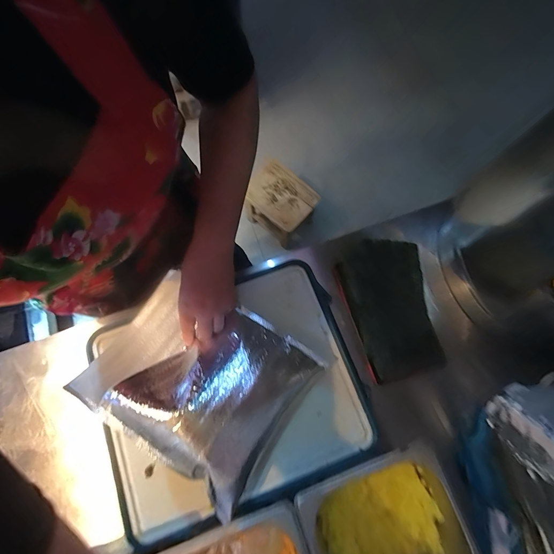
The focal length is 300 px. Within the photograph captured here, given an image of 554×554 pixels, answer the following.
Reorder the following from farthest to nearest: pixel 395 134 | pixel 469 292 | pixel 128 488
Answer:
pixel 395 134, pixel 469 292, pixel 128 488

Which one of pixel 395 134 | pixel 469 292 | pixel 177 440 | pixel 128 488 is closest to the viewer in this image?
pixel 177 440

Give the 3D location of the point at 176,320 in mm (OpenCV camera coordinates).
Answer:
(-155, 67, 466)

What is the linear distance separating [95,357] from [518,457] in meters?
0.578

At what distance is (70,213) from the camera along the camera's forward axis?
8.38 inches

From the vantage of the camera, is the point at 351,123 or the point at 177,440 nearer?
the point at 177,440

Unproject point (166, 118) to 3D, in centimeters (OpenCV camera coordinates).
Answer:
(-9.3, -13.3, 25.5)

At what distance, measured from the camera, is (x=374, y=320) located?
1.570 ft

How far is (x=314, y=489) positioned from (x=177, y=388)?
0.206 metres

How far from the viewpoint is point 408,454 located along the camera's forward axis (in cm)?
35.9

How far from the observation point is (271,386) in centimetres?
43.4

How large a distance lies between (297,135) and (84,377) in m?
1.630

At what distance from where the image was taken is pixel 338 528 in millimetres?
372

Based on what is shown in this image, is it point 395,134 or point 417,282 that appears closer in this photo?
point 417,282

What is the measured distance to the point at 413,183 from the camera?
1361 millimetres

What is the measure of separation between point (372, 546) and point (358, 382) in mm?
195

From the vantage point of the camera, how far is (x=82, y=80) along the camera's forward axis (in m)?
0.187

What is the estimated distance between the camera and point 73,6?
166 mm

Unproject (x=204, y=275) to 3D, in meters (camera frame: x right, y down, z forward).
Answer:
(-0.093, -0.002, 0.391)

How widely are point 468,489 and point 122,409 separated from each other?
48.7 cm

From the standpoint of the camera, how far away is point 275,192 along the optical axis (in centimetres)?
120.1
